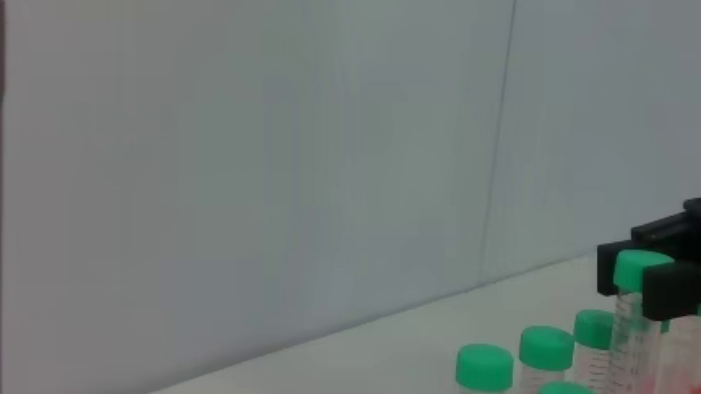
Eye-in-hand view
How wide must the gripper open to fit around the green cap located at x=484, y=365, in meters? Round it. Looks like 0.02 meters.
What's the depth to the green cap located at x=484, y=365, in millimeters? Somewhere near 358 millimeters.
